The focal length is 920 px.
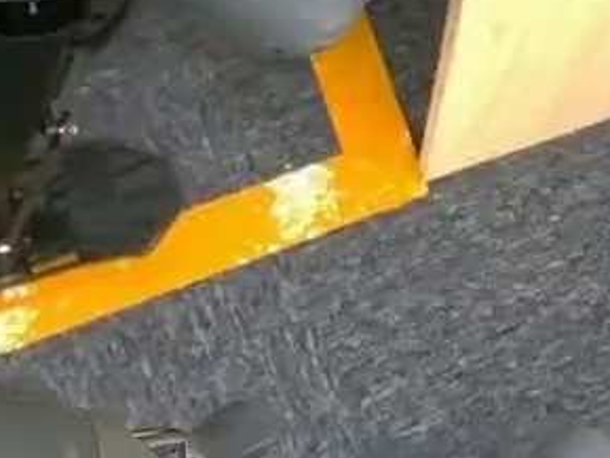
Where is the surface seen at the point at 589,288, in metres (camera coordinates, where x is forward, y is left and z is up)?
(0.760, -0.243, -0.050)

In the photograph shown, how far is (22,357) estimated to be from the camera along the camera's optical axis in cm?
75.6

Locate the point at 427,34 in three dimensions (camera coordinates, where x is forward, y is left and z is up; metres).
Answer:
(0.829, -0.113, 0.177)

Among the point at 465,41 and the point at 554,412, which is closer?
the point at 465,41

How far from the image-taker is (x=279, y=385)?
745 millimetres

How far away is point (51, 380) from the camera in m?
0.75

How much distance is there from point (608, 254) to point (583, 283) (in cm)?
3.6

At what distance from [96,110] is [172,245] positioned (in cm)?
14.2

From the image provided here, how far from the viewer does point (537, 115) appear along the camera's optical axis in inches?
28.32

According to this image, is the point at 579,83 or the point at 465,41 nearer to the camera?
the point at 465,41

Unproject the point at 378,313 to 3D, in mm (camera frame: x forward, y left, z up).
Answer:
(759, -63, -70)

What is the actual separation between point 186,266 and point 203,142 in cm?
11.2

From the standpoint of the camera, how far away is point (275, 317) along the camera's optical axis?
2.495ft

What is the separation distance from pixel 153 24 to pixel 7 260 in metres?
0.25

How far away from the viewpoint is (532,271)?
30.13 inches

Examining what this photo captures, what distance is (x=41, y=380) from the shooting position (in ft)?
2.46

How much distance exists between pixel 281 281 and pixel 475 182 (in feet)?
0.62

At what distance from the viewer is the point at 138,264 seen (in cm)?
77.5

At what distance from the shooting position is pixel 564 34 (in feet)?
1.92

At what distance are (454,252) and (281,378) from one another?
180 millimetres
